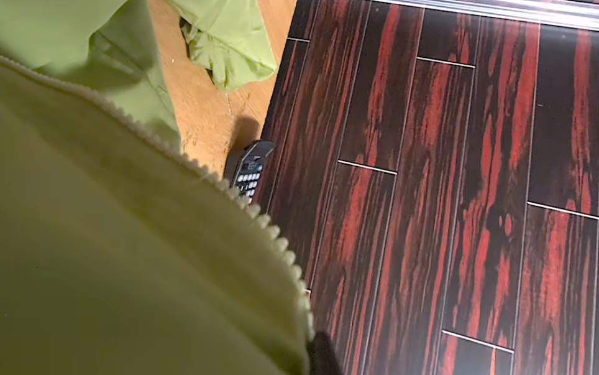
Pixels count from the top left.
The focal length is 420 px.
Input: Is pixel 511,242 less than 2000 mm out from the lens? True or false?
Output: True
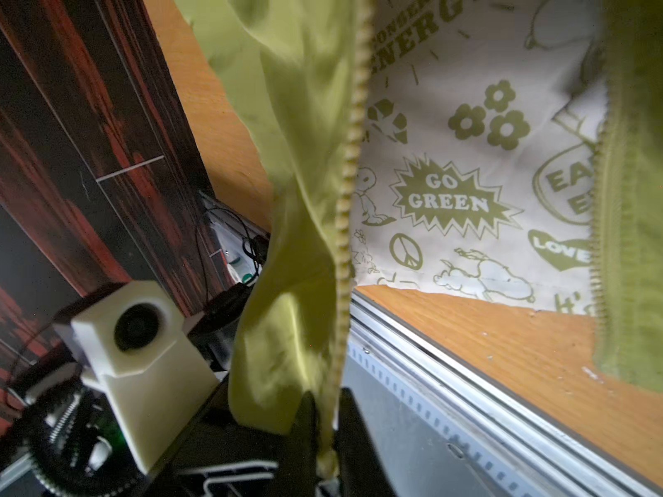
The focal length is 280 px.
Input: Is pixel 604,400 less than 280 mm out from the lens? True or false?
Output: True
